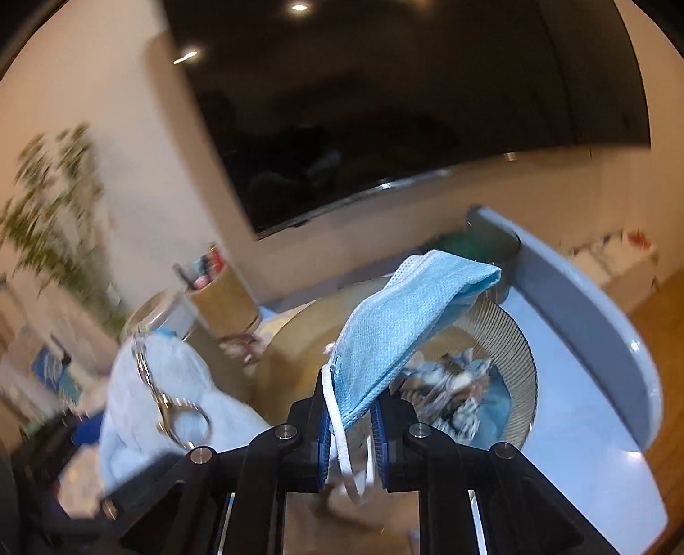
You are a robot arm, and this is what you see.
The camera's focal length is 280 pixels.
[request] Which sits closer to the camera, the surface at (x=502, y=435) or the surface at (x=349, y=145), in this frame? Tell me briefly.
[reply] The surface at (x=502, y=435) is in front.
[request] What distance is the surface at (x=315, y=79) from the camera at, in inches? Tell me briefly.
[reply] The depth is 10.5 inches.
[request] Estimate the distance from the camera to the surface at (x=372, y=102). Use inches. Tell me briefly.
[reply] Roughly 11.3 inches.
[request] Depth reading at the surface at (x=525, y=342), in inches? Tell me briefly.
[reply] Maybe 8.2 inches.
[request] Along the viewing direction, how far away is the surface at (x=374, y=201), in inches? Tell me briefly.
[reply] I'd say 18.0 inches.
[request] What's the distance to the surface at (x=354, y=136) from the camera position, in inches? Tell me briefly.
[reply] Maybe 12.1 inches.
